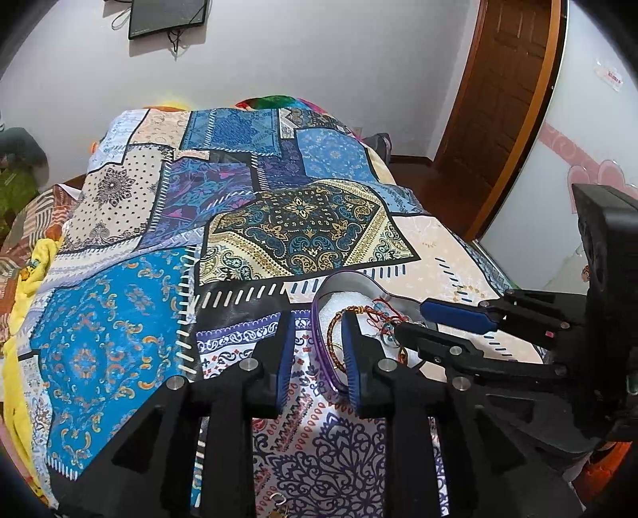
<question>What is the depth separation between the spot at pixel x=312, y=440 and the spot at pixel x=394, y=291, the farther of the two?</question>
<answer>10.6 cm.</answer>
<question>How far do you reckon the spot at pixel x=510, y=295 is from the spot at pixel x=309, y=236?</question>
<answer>19.8 cm.</answer>
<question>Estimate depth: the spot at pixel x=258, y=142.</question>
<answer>57.7 cm.</answer>
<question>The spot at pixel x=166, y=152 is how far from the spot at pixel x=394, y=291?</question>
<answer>53.9 cm.</answer>
